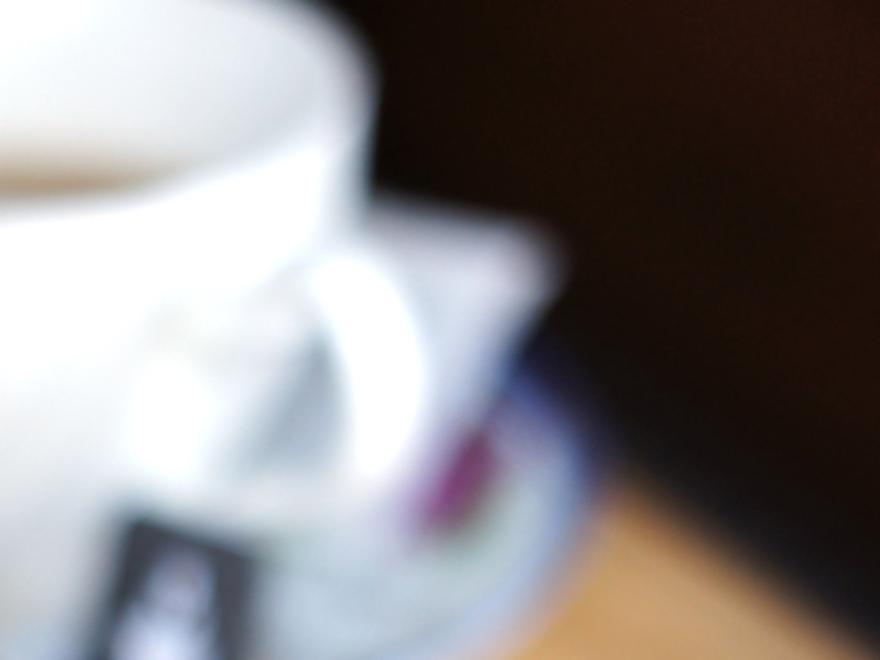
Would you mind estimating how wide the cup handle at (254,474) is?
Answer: 3.4 cm.
